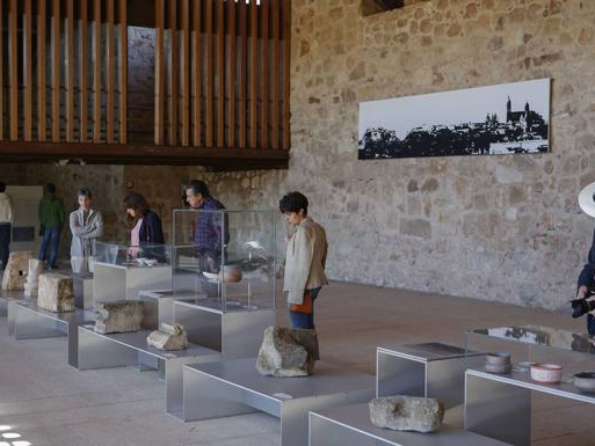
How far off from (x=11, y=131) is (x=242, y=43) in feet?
12.2

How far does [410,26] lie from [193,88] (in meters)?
3.33

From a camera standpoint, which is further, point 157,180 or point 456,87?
point 157,180

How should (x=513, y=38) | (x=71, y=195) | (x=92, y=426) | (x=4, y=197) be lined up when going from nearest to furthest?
(x=92, y=426)
(x=513, y=38)
(x=4, y=197)
(x=71, y=195)

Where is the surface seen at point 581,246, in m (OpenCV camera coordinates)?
(2.98, 0.24, 8.83)

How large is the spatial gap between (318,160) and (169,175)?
13.9 feet

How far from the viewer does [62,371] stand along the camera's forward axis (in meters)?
6.17

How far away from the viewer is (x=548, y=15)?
9247 millimetres

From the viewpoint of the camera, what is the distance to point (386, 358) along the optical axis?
4.24 meters

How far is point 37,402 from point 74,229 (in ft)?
13.9

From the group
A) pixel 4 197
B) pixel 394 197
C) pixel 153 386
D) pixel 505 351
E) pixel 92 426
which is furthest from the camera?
pixel 4 197

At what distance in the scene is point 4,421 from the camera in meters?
4.82

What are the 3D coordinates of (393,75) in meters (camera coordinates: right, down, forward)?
(1.30, -1.99, 11.41)

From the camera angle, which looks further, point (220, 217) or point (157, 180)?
point (157, 180)

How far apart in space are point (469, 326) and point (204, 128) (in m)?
5.87

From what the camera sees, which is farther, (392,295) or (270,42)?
(270,42)

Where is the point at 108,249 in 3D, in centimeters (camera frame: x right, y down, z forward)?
(-162, 23, 726)

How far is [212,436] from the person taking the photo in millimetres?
4562

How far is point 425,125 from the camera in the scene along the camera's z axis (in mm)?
10858

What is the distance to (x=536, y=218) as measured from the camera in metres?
9.34

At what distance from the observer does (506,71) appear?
31.9 feet

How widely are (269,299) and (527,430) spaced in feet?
6.98

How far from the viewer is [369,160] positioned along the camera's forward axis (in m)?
11.9
